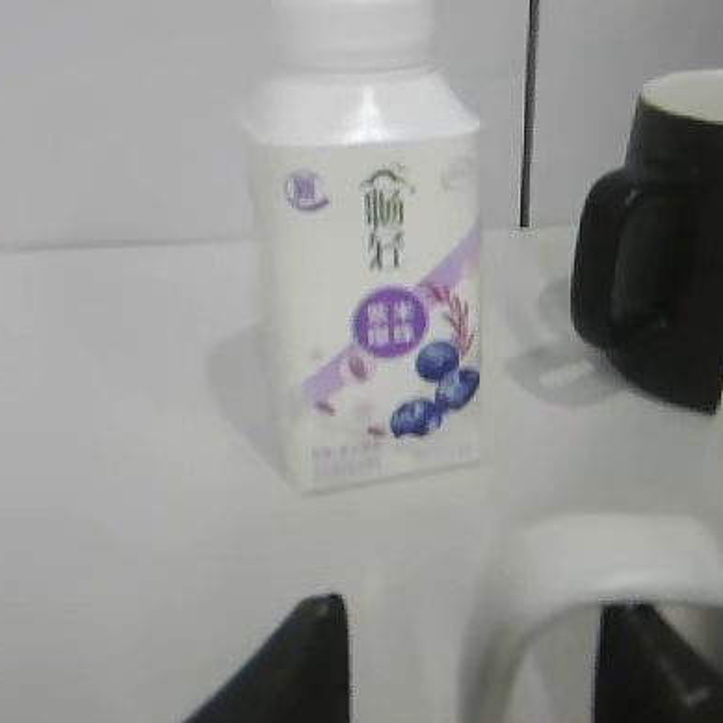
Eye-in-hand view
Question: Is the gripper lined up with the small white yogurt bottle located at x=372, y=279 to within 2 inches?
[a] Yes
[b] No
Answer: [a] Yes

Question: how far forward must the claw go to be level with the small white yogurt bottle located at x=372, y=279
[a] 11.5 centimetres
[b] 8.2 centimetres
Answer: [a] 11.5 centimetres

